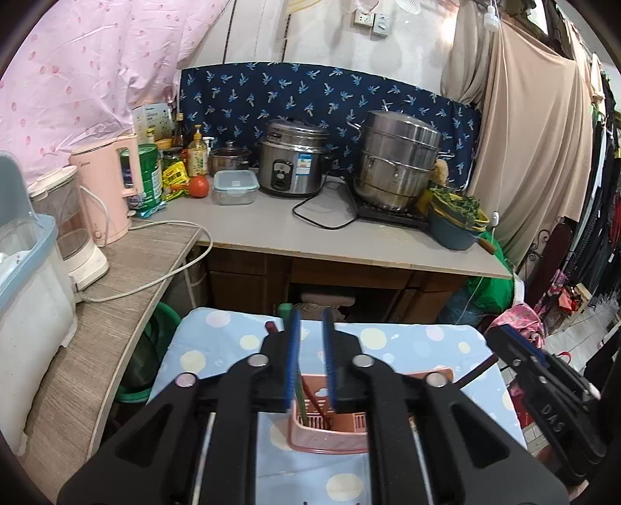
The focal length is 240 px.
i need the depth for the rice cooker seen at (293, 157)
About 74.3 cm.
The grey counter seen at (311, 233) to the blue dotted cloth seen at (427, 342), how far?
About 41.2 cm.
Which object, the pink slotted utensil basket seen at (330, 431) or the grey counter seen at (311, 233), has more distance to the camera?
The grey counter.
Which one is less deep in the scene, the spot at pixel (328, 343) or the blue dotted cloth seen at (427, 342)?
The spot at pixel (328, 343).
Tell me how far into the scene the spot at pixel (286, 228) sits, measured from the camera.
About 66.3 cm.
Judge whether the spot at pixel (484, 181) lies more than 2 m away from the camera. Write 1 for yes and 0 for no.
0
